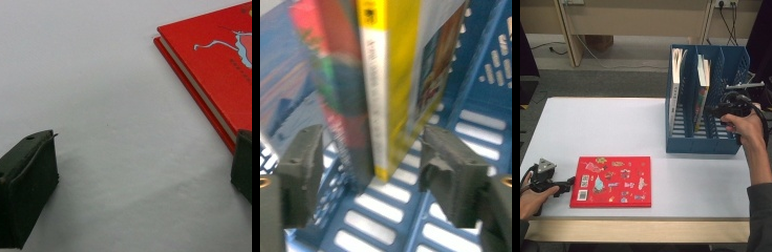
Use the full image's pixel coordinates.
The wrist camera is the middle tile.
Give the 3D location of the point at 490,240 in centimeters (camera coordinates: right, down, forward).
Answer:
(2.9, 3.3, 6.9)

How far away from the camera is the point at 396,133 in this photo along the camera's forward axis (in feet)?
0.702

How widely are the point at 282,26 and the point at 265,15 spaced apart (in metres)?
0.017

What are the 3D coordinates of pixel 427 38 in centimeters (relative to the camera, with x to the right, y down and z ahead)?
(2.9, -6.3, 17.0)

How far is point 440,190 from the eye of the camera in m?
0.088

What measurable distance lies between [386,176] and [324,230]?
0.292 feet

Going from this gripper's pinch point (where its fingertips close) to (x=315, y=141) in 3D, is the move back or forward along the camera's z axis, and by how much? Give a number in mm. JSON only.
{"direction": "back", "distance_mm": 26}

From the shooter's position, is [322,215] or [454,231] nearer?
[322,215]

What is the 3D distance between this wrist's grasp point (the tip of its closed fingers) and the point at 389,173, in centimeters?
16.0

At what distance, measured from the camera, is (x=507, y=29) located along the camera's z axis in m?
0.245

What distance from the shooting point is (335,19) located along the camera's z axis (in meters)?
0.095

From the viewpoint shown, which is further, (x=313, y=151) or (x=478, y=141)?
(x=478, y=141)

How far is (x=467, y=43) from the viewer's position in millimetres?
269

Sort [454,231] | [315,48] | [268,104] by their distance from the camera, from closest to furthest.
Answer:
[315,48] < [268,104] < [454,231]

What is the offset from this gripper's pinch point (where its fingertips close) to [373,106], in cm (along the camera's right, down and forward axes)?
(-0.1, -2.3, 5.1)

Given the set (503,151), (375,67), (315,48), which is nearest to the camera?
(315,48)

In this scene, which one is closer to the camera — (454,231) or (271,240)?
(271,240)

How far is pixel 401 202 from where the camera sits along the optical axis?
0.873 feet

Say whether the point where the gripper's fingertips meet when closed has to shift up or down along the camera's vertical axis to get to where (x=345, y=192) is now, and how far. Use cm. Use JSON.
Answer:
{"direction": "down", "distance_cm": 6.8}

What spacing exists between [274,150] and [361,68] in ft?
0.445

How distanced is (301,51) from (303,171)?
6.02 inches

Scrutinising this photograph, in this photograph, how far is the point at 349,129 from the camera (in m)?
0.158

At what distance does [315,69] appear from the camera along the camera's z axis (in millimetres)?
112

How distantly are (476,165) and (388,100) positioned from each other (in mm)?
92

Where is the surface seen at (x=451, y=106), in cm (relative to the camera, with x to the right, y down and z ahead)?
(9.0, -2.7, 33.8)

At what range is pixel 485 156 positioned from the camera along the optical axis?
30.1 cm

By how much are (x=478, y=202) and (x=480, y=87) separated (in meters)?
0.262
